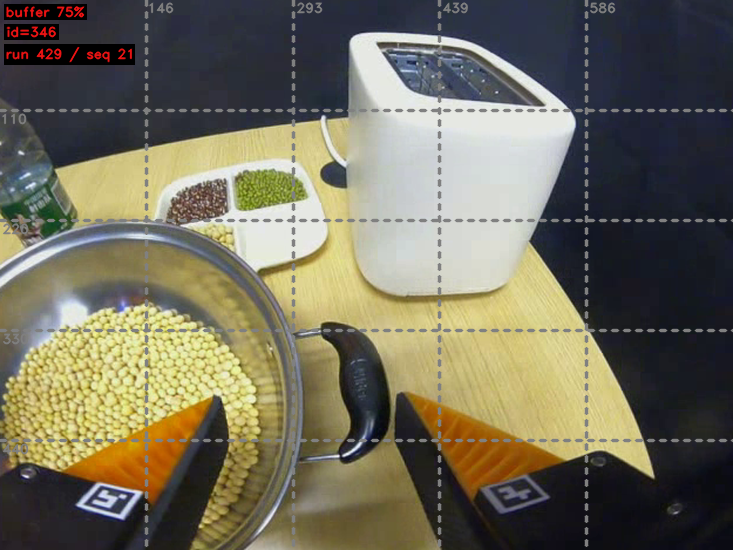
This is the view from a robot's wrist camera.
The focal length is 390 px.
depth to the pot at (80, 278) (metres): 0.223
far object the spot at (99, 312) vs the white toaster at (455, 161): spot at (99, 312)
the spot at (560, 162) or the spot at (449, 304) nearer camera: spot at (560, 162)
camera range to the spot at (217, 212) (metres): 0.331
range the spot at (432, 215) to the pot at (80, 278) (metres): 0.256
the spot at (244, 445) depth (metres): 0.185
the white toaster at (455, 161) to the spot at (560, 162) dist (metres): 0.071
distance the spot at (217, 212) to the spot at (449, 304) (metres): 0.230
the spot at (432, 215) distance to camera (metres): 0.212
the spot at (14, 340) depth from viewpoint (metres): 0.191
